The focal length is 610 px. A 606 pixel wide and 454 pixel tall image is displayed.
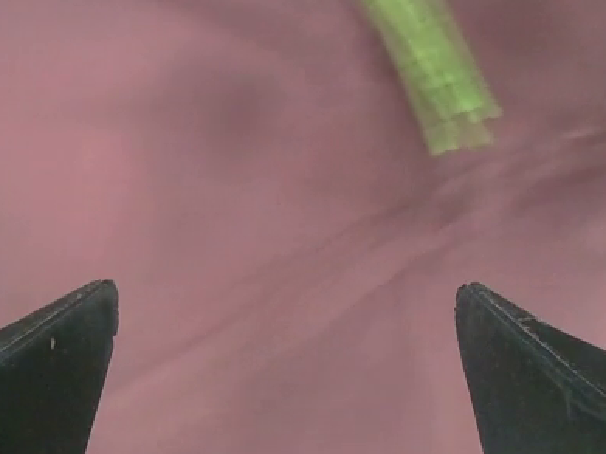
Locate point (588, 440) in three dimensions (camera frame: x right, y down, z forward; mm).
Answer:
(38, 29, 80)

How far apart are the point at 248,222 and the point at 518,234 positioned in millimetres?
155

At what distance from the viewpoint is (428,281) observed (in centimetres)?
34.4

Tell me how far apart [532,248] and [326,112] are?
0.482ft

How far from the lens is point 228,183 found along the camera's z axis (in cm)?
31.1

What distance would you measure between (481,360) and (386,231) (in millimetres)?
205

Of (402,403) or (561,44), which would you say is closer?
(561,44)

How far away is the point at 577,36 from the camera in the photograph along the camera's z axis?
320 mm

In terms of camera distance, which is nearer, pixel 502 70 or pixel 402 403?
pixel 502 70

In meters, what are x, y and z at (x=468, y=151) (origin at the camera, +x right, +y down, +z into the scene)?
(0.090, -0.041, 0.329)

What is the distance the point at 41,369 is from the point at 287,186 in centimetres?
21.6

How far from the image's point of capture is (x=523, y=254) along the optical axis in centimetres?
35.1

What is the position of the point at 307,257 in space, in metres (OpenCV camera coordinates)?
(0.003, 0.017, 0.328)

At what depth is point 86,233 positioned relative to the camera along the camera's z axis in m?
0.305

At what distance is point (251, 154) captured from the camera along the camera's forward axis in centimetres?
30.9

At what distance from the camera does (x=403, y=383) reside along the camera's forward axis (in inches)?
14.18

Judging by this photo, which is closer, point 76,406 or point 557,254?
point 76,406

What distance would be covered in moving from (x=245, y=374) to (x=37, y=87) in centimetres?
18.3

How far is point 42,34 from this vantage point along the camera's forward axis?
10.94 inches

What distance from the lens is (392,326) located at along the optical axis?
13.70 inches

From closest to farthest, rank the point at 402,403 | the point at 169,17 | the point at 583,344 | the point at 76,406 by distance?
the point at 583,344
the point at 76,406
the point at 169,17
the point at 402,403

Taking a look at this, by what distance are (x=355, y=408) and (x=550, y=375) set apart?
281 millimetres

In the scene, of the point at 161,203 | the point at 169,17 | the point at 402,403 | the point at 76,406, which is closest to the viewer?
the point at 76,406
